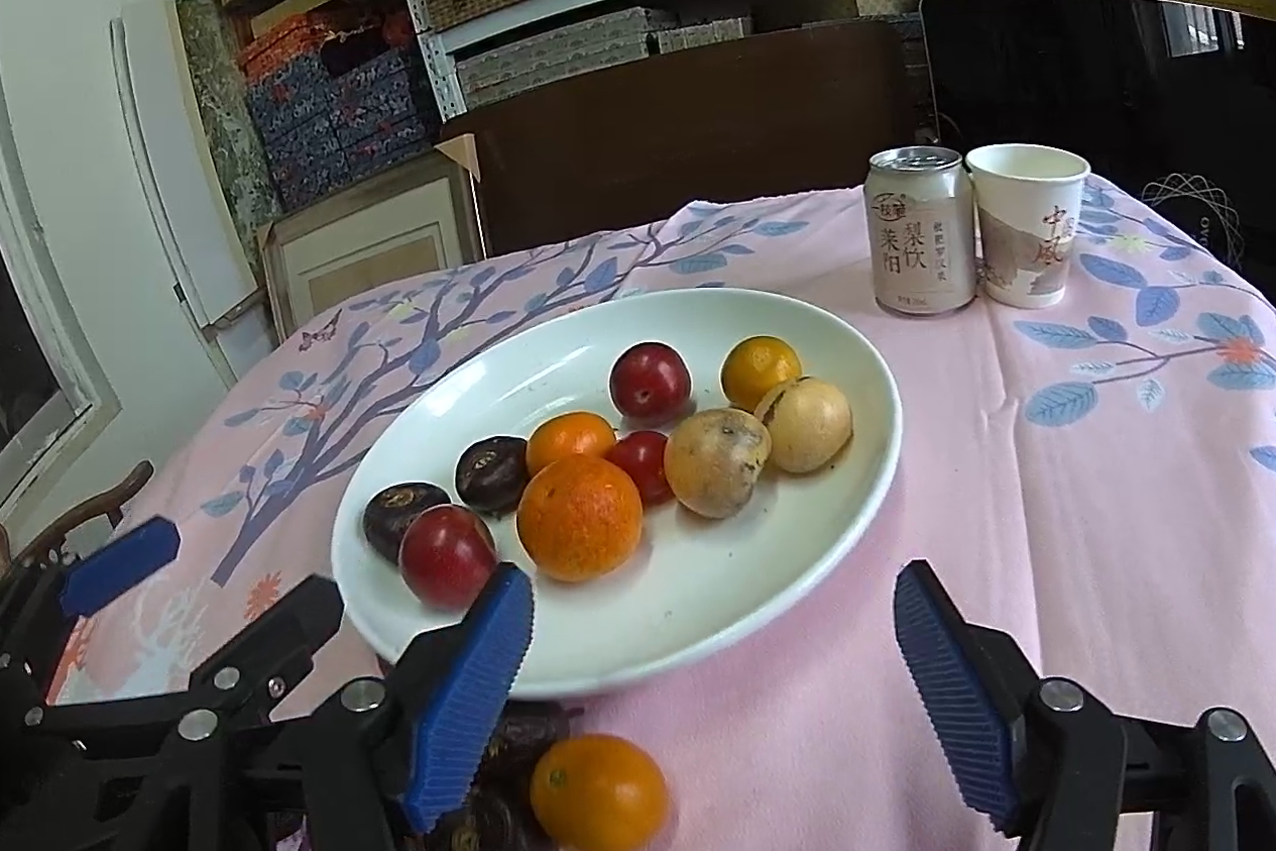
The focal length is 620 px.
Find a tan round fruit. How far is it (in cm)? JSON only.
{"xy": [804, 417], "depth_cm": 24.3}
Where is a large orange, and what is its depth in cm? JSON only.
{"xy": [580, 517], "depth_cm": 21.1}
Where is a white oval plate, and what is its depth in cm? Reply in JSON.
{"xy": [698, 586], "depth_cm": 22.0}
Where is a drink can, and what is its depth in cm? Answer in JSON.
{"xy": [916, 194], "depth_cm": 31.2}
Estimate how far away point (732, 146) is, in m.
1.050
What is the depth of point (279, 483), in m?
0.351
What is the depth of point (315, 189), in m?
1.253
